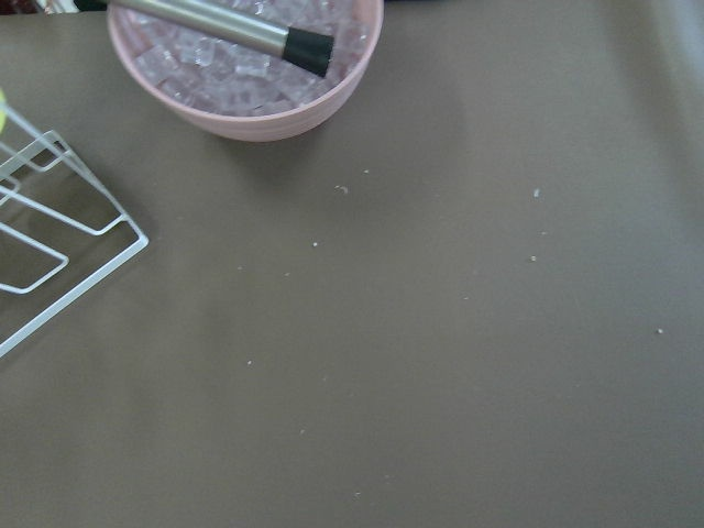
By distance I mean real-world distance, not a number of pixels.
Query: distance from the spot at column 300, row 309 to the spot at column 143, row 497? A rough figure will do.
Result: Between the spot at column 300, row 309 and the spot at column 143, row 497, the distance is 18 cm.
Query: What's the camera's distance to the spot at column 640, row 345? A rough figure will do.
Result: The spot at column 640, row 345 is at a depth of 41 cm.
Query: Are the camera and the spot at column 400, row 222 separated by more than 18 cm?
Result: Yes.
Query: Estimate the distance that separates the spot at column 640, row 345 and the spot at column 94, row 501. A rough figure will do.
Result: distance from the spot at column 640, row 345 to the spot at column 94, row 501 is roughly 44 cm
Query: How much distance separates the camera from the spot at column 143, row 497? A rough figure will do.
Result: The distance from the camera to the spot at column 143, row 497 is 37 cm.
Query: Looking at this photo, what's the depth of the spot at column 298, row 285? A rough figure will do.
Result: In this image, the depth of the spot at column 298, row 285 is roughly 42 cm.
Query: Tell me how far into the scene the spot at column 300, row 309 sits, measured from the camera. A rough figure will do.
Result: In camera coordinates, the spot at column 300, row 309 has a depth of 41 cm.
